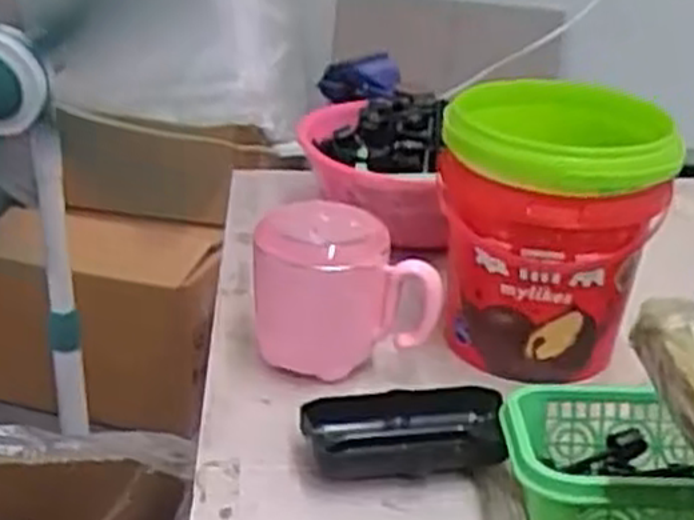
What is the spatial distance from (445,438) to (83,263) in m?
1.26

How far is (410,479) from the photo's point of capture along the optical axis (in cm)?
50.2

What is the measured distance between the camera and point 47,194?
1138 mm

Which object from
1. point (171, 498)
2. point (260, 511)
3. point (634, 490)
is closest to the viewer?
point (634, 490)

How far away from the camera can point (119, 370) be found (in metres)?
1.73

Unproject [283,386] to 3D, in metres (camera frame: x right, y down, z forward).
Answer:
(-0.038, 0.075, 0.579)

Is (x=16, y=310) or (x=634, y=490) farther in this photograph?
(x=16, y=310)

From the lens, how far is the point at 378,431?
528 millimetres

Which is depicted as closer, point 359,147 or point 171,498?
point 359,147

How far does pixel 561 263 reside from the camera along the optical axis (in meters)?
0.55

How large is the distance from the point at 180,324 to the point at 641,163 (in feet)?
3.95

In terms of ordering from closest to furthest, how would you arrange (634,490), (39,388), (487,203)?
(634,490)
(487,203)
(39,388)

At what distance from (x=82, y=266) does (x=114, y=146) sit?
43.5cm

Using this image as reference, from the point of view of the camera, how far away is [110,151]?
1311 mm

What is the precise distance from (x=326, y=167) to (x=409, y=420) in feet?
0.79

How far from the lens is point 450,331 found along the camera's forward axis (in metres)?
0.61

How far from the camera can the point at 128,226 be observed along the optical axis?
1.61m

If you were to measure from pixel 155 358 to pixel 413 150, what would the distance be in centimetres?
105.3

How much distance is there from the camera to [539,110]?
2.052 ft

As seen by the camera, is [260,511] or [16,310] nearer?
[260,511]

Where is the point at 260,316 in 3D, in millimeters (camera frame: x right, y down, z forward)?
(-51, 34, 579)

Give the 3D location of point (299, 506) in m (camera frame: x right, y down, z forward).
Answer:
(-0.024, 0.123, 0.486)

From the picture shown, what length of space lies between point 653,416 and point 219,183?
831 mm
